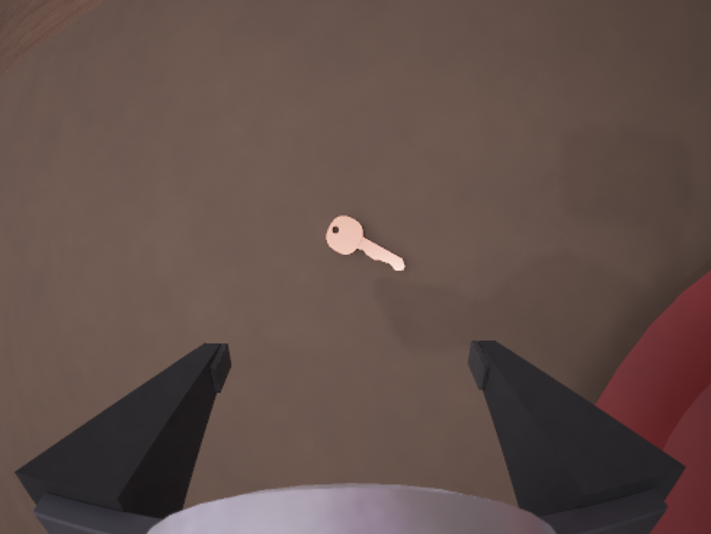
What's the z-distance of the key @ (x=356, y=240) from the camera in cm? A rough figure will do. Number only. 21
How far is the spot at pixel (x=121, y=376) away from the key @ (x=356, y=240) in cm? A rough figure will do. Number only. 21
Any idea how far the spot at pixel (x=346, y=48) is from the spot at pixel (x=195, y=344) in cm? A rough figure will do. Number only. 20
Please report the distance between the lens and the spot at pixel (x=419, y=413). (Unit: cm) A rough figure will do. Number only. 21
